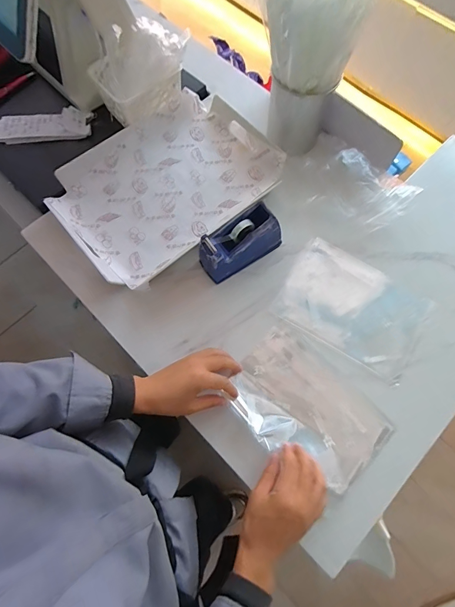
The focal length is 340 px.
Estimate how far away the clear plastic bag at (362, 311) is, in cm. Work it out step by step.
Edge pixels: (290, 269), (417, 346)
Physical size ≈ 24.6 cm
Size in pixels = √((417 - 290)² + (346 - 269)²) = 149 px
Depth = focal length · physical size / size in pixels = 340 · 24.6 / 149 = 56.1 cm
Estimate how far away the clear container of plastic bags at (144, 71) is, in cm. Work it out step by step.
Edge pixels: (137, 18), (137, 122)
Physical size ≈ 19.2 cm
Size in pixels = 122 - 18 = 104 px
Depth = focal length · physical size / size in pixels = 340 · 19.2 / 104 = 62.8 cm
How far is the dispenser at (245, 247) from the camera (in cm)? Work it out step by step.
Edge pixels: (201, 266), (277, 219)
Physical size ≈ 14.5 cm
Size in pixels = √((277 - 201)² + (266 - 219)²) = 89 px
Depth = focal length · physical size / size in pixels = 340 · 14.5 / 89 = 55.4 cm
